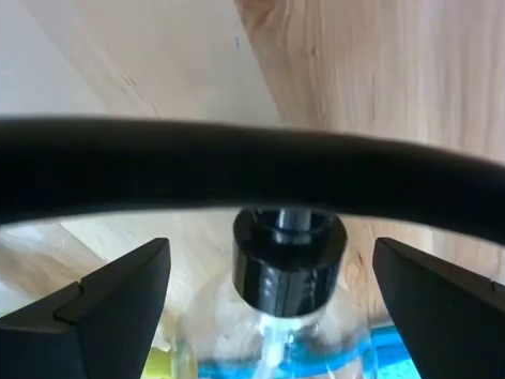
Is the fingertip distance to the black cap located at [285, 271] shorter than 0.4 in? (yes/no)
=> No.
